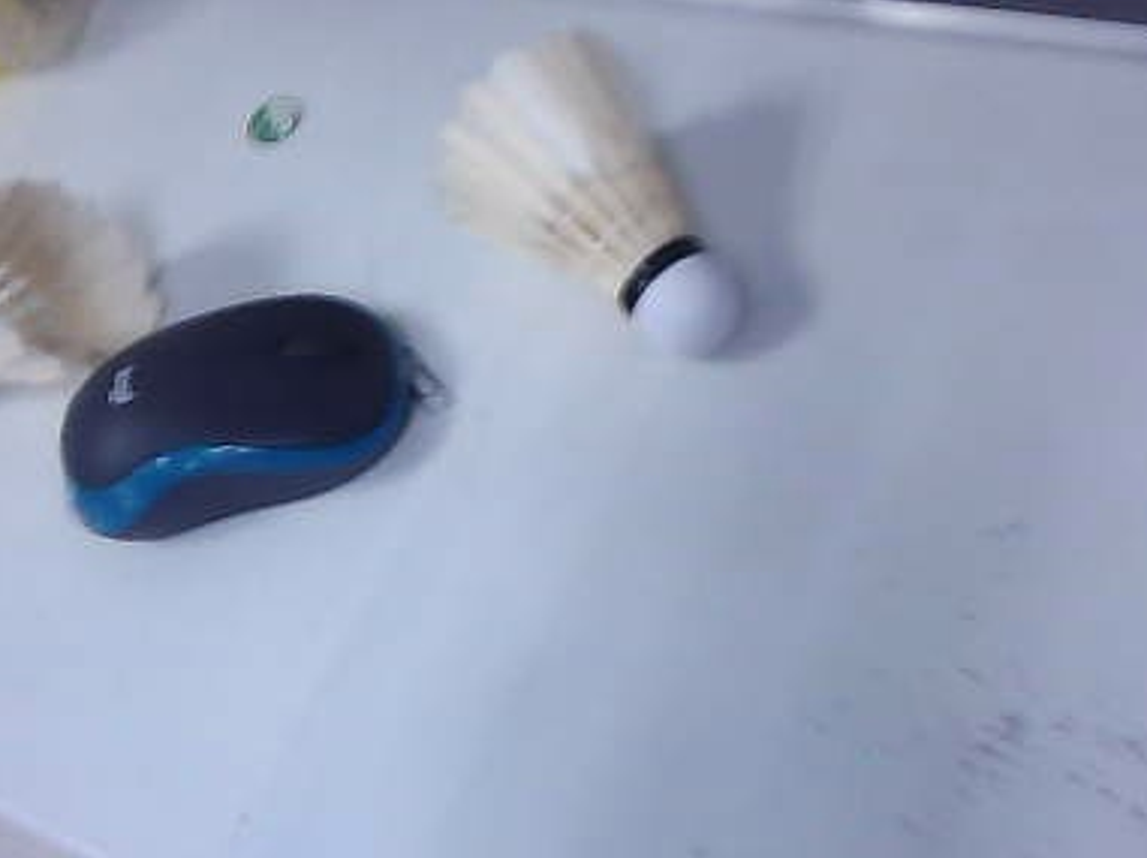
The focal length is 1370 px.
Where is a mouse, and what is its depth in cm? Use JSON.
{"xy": [269, 401], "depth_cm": 35.1}
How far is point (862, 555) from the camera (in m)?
0.313
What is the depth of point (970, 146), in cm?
36.3
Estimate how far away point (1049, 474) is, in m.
0.309
